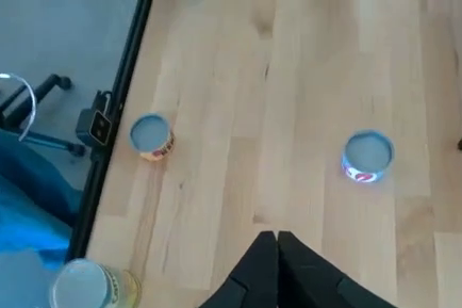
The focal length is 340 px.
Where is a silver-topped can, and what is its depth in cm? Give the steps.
Location: (369, 148)
Edge pixels: (352, 178), (381, 133)
Span in the image = sqrt((381 - 352)^2 + (178 - 133)^2) = 54 px
Actual span ≈ 7.3 cm
Depth = focal length * actual span / span in the image = 340 * 7.3 / 54 = 46.0 cm
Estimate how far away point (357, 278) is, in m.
0.436
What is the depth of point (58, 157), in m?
1.533
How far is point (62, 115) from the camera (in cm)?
159.9
